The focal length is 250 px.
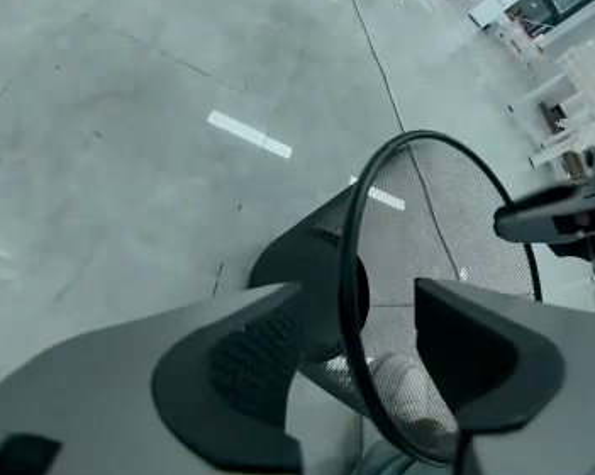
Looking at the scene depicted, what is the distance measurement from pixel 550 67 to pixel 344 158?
3.867 meters

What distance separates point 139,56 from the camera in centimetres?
32.3

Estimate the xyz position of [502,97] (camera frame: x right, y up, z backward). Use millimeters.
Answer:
(1358, 883, -1173)

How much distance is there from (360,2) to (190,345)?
1038mm

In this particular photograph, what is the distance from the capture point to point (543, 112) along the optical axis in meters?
2.257

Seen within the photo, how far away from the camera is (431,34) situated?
0.868 m

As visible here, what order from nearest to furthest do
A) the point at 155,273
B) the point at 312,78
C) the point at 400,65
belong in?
the point at 155,273, the point at 312,78, the point at 400,65

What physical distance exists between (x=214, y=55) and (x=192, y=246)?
0.323 metres

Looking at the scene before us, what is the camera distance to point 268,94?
41.1 centimetres

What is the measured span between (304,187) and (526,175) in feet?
4.252

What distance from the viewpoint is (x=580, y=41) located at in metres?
1.296

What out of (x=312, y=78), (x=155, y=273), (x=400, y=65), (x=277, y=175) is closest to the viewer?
(x=155, y=273)

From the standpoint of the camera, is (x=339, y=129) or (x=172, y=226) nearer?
(x=172, y=226)

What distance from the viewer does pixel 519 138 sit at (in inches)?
43.09

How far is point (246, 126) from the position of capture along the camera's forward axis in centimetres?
38.5

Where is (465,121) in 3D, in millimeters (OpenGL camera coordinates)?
(626, 417, -753)

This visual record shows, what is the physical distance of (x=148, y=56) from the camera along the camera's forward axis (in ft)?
1.077

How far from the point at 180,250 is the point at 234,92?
0.854 ft

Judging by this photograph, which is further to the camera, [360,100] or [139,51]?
[360,100]

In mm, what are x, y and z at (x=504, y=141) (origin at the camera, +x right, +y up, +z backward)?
(1002, 424, -924)

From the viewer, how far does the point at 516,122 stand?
1.173m

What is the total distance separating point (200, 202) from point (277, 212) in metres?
0.106

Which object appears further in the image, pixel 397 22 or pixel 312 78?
pixel 397 22
